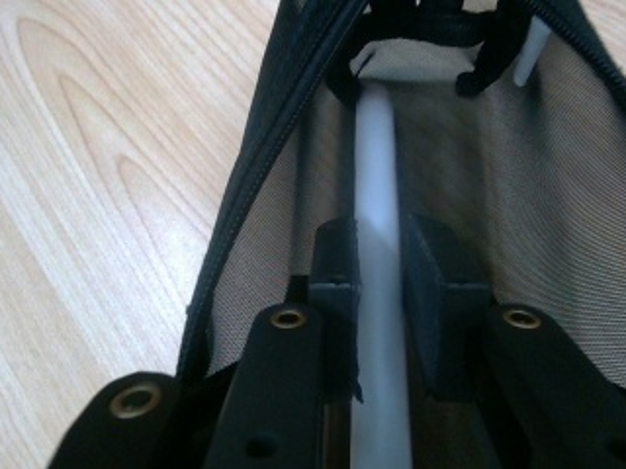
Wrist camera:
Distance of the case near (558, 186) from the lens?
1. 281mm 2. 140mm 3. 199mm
2. 140mm
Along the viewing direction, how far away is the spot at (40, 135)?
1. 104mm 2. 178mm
2. 178mm
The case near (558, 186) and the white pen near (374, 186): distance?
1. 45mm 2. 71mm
2. 71mm
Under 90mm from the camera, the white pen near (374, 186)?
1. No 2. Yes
1. No
